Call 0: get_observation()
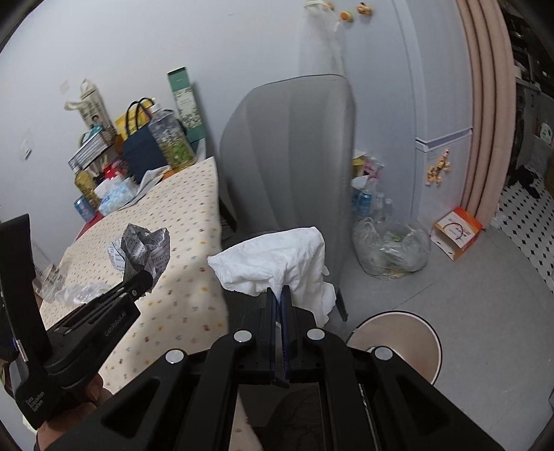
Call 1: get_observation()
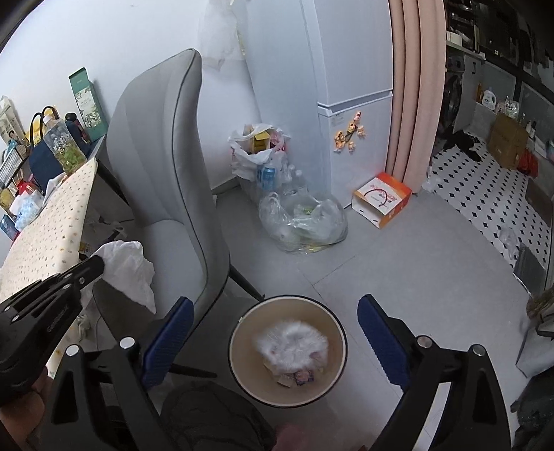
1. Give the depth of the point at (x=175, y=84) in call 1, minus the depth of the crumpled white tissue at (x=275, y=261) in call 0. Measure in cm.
15.7
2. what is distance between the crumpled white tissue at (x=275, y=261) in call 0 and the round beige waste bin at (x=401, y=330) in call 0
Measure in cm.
54.9
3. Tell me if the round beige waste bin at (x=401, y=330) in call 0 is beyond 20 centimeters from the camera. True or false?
True.
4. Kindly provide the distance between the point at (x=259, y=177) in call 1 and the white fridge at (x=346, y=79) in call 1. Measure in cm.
57.1
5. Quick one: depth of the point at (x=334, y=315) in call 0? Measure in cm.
90.4
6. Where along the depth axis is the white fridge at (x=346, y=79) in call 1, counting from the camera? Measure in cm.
62.9
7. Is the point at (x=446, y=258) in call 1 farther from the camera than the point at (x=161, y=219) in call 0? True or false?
True.
